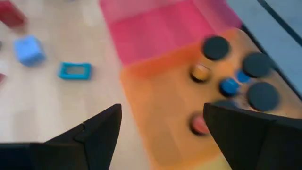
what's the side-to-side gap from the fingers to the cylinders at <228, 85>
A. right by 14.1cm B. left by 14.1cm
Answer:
A
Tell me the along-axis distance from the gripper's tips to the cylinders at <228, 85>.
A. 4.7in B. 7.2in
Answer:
B
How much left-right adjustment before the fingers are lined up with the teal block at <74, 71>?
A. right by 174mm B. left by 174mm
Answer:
B
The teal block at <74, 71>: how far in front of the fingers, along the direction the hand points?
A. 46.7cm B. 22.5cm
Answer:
B
